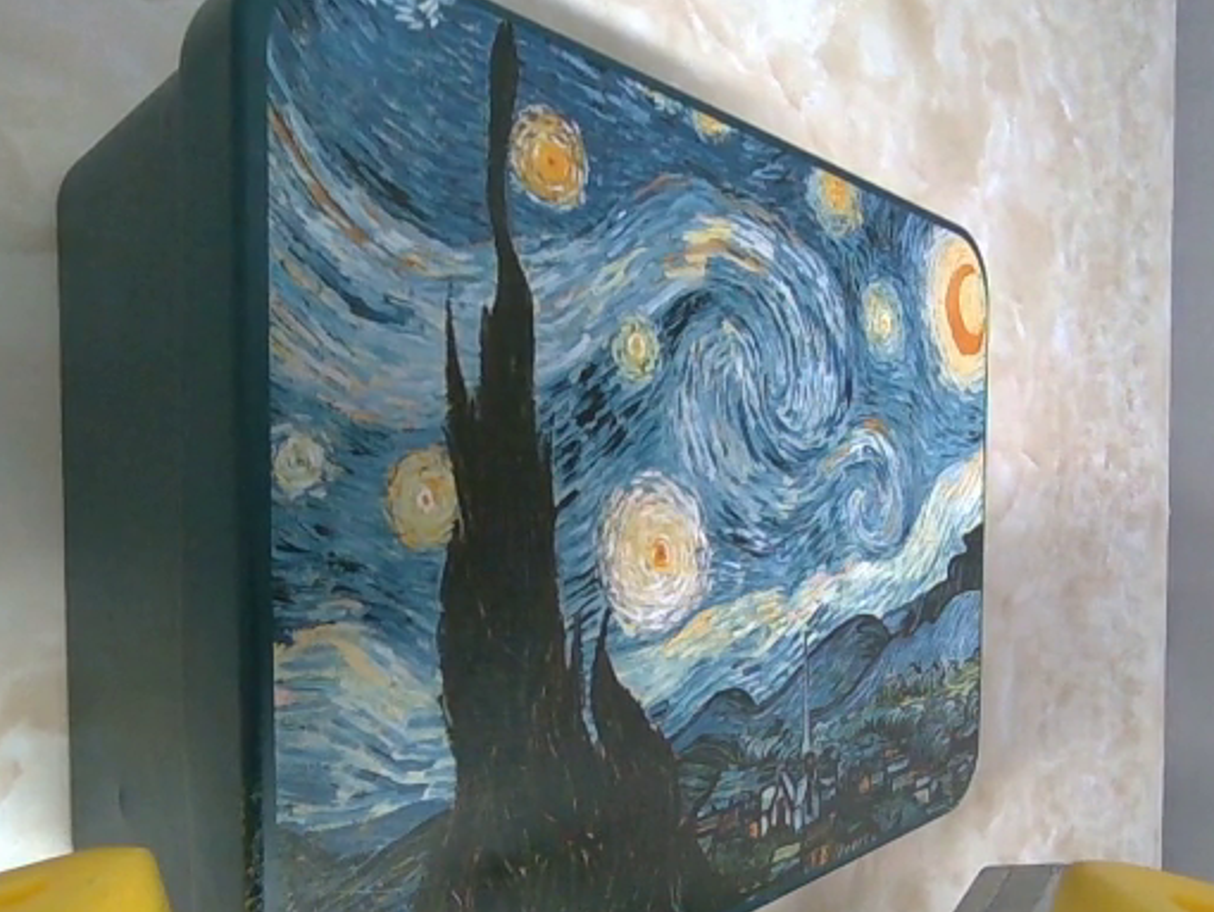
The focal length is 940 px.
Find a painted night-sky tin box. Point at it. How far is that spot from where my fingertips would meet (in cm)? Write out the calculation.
Where the fingertips would meet: pixel (608, 902), depth ≈ 9.4 cm
Painted night-sky tin box: pixel (643, 506), depth ≈ 13.5 cm
Forward = object depth − fingertip depth = 13.5 − 9.4 = 4.1 cm
Right of the fingertips ≈ 0.5 cm
Down from the fingertips ≈ -4.2 cm
Total distance = √(forward² + right² + down²) = √(4.1² + 0.5² + (-4.2)²) = 5.9 cm
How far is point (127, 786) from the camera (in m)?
0.130
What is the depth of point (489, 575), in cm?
11.6
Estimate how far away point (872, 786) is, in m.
0.184
